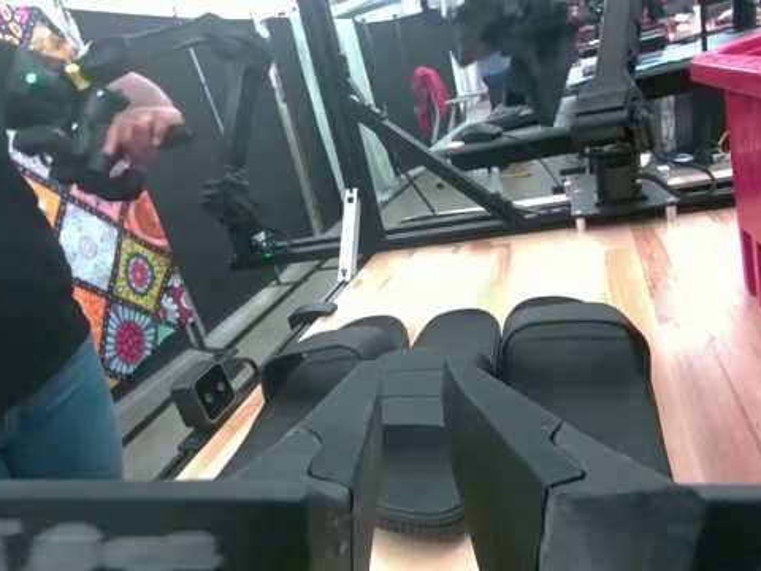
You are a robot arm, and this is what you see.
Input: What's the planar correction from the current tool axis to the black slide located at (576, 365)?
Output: right 13.5 cm / down 11.9 cm
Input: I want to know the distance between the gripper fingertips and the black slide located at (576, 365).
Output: roughly 28.3 cm
